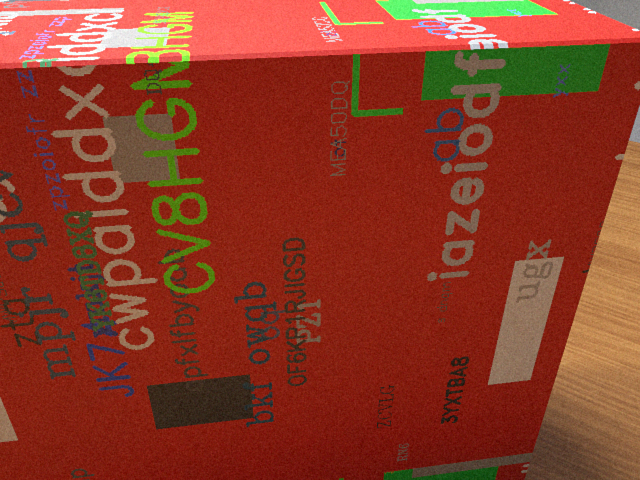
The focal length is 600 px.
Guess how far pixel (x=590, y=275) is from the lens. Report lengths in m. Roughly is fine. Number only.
0.31
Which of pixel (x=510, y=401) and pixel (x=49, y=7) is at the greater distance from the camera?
pixel (x=510, y=401)
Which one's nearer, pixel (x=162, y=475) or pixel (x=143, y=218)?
pixel (x=143, y=218)
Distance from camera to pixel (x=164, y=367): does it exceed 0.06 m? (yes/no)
yes
